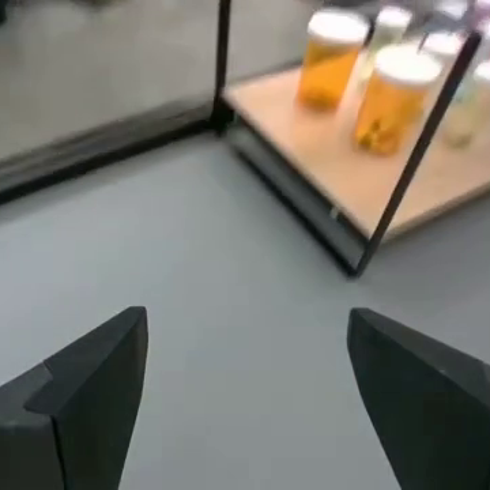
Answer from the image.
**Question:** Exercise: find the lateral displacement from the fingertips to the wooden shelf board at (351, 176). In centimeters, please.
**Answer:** 11.1cm right

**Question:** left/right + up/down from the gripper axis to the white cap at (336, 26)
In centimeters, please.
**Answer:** 10.0cm right, then 10.8cm up

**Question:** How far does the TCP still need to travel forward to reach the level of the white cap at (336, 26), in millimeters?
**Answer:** 333mm

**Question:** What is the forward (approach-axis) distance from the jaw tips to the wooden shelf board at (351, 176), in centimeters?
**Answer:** 28.2cm

